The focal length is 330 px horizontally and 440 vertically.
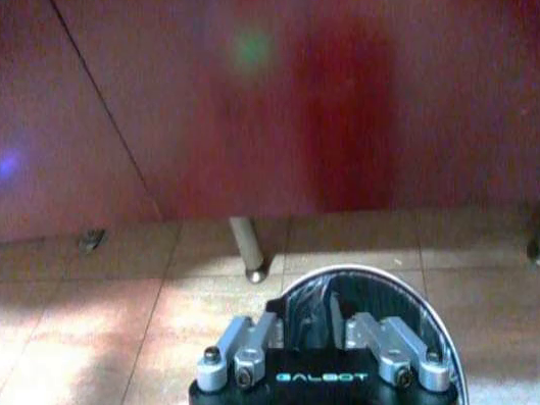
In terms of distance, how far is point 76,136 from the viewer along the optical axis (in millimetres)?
556

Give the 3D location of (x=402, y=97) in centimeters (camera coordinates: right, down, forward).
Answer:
(18.1, -10.7, 43.7)

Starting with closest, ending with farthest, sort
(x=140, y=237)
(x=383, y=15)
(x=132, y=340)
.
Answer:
(x=383, y=15) < (x=132, y=340) < (x=140, y=237)

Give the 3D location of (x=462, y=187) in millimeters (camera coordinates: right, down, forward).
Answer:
(307, -18, 503)

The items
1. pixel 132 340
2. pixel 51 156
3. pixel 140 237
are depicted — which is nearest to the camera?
pixel 51 156

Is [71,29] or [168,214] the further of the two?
[168,214]

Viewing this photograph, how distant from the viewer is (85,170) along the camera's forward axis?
23.58 inches

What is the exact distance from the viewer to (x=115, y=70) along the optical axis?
48.1 centimetres

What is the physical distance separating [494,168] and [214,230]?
64.7cm

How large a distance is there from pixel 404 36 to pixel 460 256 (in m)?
0.454

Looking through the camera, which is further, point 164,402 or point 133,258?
point 133,258

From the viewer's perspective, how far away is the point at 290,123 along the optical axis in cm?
48.6

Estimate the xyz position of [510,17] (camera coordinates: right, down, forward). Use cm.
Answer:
(28.1, -16.2, 36.4)

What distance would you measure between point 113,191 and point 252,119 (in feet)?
0.970

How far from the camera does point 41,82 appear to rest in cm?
50.9

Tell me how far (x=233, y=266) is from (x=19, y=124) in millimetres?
457

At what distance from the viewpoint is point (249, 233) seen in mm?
708

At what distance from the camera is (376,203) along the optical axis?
0.548 m

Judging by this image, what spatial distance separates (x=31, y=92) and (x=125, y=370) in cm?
45.3

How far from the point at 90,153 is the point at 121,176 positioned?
5.5cm

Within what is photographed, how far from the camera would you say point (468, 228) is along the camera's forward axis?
72.0 centimetres

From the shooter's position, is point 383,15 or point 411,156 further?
point 411,156

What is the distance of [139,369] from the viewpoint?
0.728m
